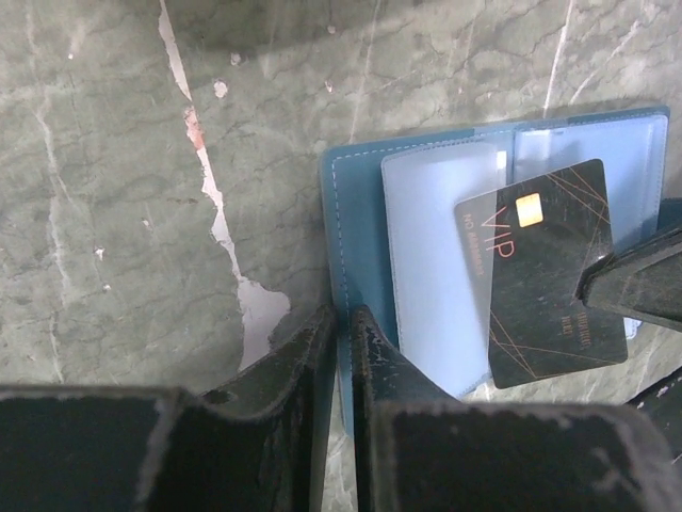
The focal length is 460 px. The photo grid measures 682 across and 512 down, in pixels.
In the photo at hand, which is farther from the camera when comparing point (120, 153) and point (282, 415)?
point (120, 153)

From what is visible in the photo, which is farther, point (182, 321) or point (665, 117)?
point (665, 117)

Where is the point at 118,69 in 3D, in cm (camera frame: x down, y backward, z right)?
(-4.4, -11.1, -5.3)

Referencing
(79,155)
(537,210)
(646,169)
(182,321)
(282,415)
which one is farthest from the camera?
(646,169)

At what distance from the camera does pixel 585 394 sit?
22.9cm

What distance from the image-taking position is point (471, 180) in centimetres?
15.2

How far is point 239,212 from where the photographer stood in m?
0.13

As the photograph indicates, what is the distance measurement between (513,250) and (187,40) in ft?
0.40

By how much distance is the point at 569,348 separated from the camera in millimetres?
177

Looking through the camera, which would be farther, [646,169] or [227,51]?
[646,169]

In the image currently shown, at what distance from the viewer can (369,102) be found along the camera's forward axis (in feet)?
0.46

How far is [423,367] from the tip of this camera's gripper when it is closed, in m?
0.04

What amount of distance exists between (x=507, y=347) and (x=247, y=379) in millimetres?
121

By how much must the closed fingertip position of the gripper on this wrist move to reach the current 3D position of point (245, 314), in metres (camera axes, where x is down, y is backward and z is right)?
(-0.001, 0.009, -0.029)

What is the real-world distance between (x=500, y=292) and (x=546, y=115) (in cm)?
6.9

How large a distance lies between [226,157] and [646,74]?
0.18 meters

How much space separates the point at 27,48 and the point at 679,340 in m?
0.32

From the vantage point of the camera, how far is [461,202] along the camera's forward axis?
0.499 ft

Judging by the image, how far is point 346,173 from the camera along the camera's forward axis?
0.456 ft

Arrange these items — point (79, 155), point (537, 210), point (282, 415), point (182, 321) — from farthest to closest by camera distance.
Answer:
point (537, 210), point (182, 321), point (79, 155), point (282, 415)

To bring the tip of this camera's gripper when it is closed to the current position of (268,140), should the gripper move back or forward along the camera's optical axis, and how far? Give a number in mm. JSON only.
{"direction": "back", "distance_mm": 19}

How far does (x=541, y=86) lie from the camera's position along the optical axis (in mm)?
166

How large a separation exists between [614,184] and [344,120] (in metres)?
0.12

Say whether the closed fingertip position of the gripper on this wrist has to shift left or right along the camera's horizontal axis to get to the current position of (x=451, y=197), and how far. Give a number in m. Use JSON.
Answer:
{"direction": "right", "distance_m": 0.036}

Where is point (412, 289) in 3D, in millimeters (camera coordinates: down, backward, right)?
(11, -152, 24)

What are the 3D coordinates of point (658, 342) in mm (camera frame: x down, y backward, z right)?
(49, -247, 177)

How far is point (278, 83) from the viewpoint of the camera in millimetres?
127
